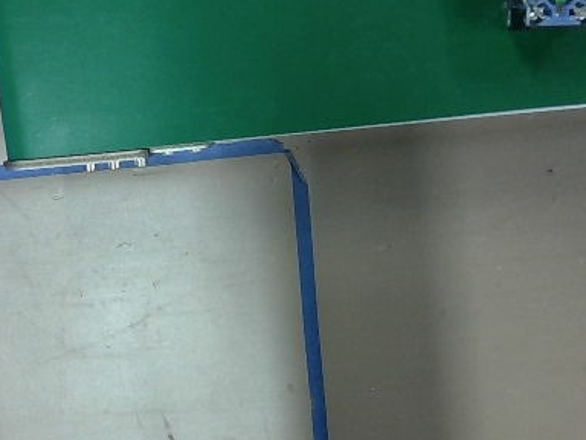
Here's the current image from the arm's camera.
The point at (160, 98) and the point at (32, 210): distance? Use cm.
13.5 cm
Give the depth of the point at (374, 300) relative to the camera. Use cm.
47.0 cm
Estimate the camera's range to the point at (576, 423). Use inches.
19.4 in
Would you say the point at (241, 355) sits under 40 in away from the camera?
yes
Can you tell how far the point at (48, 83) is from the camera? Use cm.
36.8 cm
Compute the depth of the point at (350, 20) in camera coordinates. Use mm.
373 mm
